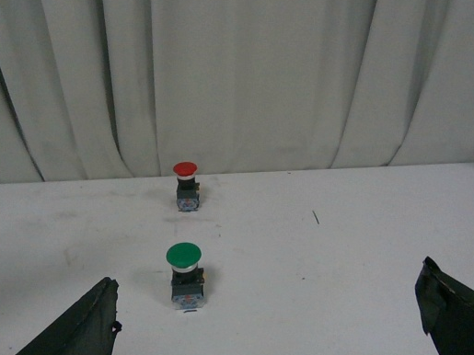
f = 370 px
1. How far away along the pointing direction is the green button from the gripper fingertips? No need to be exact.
23cm.
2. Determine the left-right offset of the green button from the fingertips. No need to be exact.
Left 5cm.
